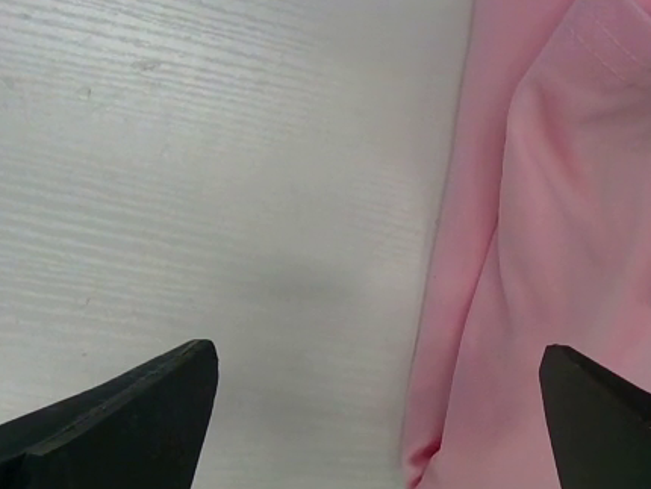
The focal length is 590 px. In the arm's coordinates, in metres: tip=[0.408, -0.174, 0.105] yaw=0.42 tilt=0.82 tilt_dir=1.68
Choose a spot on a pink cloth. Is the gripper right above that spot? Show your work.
Pink cloth: at (629, 34)
Where the gripper would land: (316, 309)
Gap right in the image ≈ 0.111 m
Gap up in the image ≈ 0.103 m
Image right, in the arm's axes = (cos(yaw), sin(yaw)) = (cos(0.42), sin(0.42)) = (0.913, 0.408)
Image up, in the arm's axes = (-sin(yaw), cos(yaw)) = (-0.408, 0.913)
Move = gap right × image right + gap up × image up = 0.111 × (0.913, 0.408) + 0.103 × (-0.408, 0.913) = (0.059, 0.139) m
Target = tip + move = (0.408, -0.174) + (0.059, 0.139) = (0.467, -0.035) m
Length of the move = √(0.059² + 0.139²) = 0.151 m
Lined up (within 0.02 m)? 0.151 ≥ 0.02, so no
